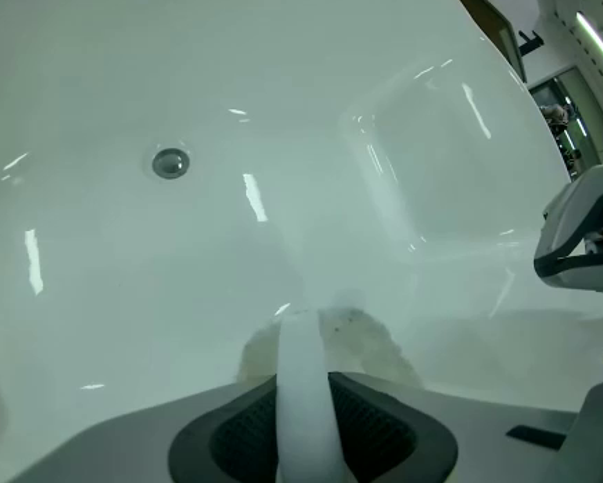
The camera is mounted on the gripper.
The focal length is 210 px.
Q1. Depth estimate for the spot at [382, 118], please.
A1. 21.9 inches

Q2. In this image, is the spot at [375, 116] over 30 inches away from the camera? Return a boolean.
A2. false

Q3. What distance separates the spot at [375, 116] from the spot at [334, 140]?
A3. 6.6 inches

Q4. Compute the depth of the spot at [428, 229] in camera coordinates.
A4. 20.4 inches

